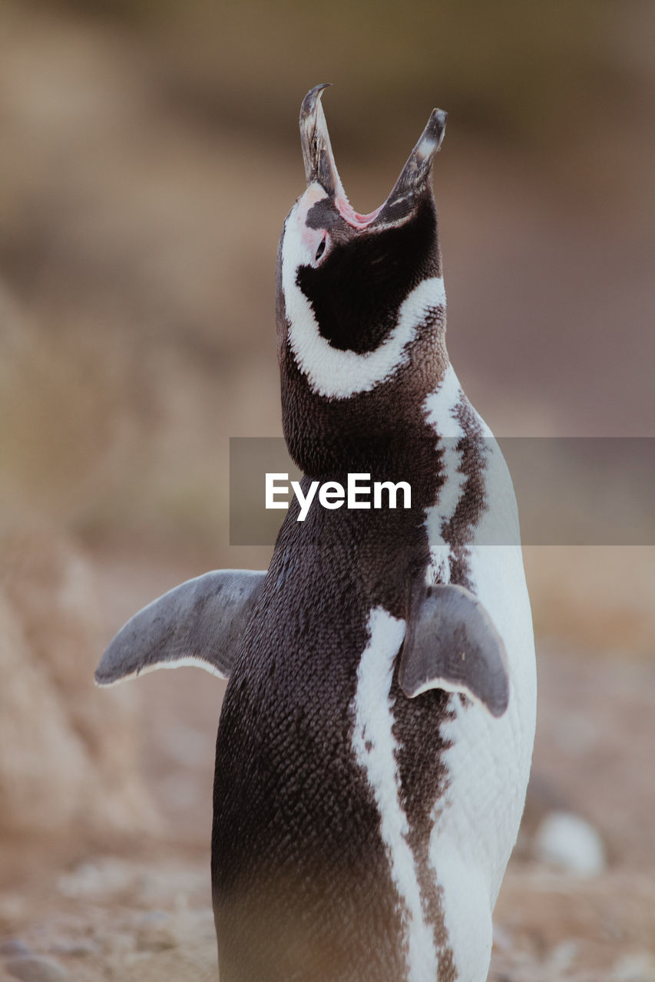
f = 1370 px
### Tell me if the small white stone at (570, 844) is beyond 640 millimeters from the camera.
Yes

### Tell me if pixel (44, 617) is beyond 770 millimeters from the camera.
Yes

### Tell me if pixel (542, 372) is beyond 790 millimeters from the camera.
Yes

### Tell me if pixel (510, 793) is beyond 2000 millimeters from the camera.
No

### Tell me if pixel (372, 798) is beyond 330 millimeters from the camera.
Yes

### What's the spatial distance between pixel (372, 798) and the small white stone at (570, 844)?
About 28 inches apart.

